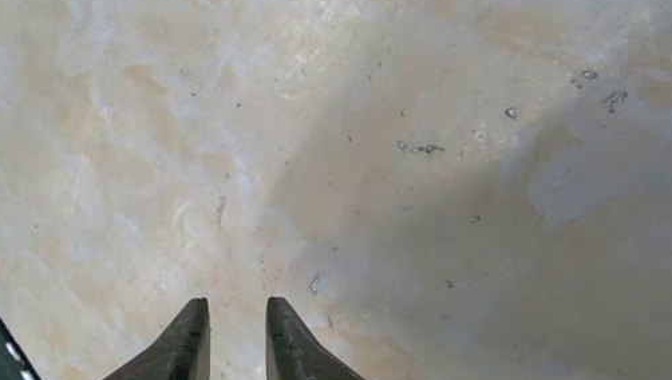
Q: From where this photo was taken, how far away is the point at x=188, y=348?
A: About 10.1 cm from the camera.
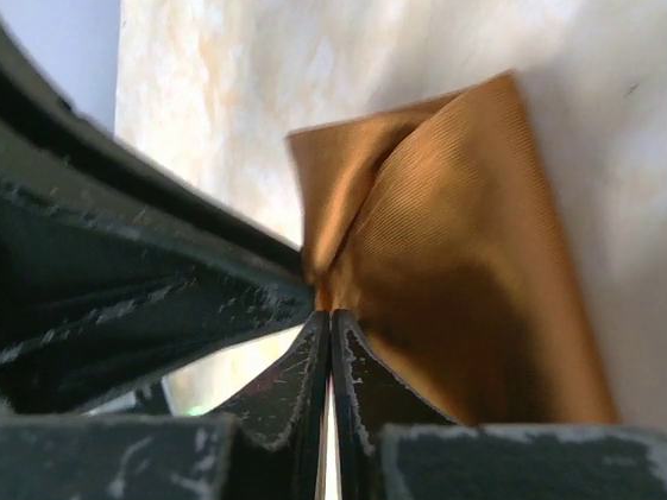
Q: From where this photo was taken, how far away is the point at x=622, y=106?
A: About 9.2 cm from the camera.
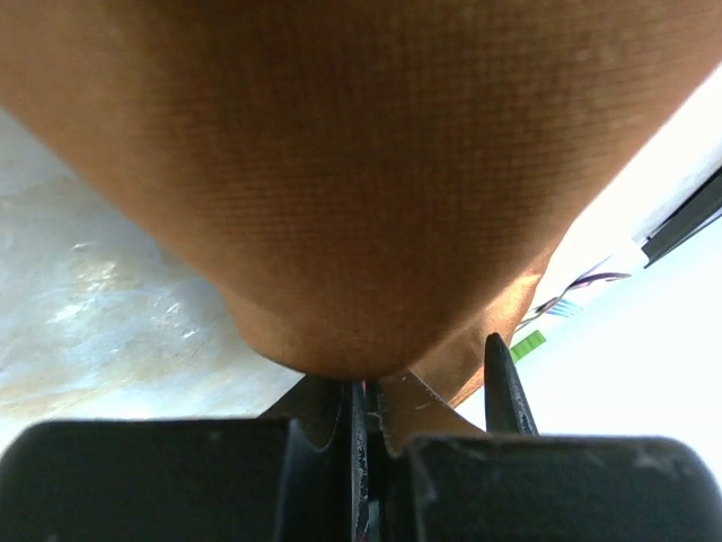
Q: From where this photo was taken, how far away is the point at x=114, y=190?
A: About 5.8 cm from the camera.
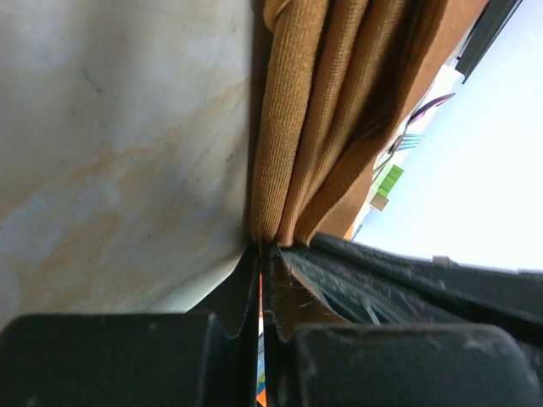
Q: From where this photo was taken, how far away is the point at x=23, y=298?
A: About 5.5 cm from the camera.
